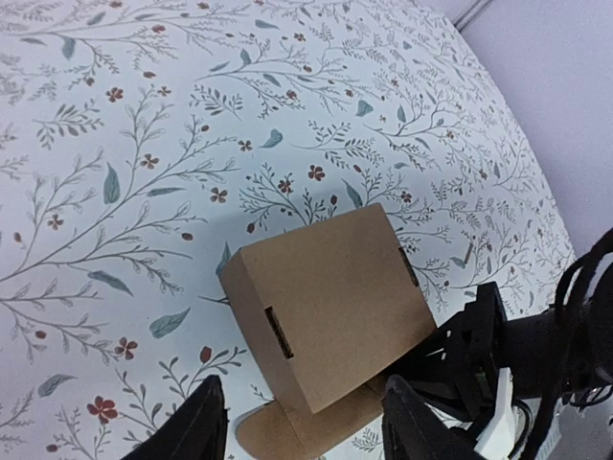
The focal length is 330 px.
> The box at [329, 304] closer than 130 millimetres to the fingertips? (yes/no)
Yes
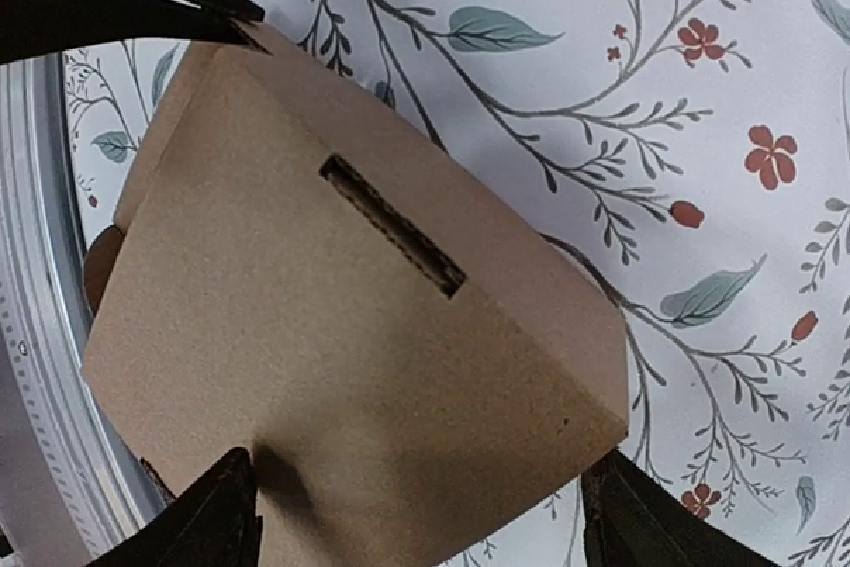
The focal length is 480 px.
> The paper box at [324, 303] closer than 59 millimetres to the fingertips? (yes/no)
Yes
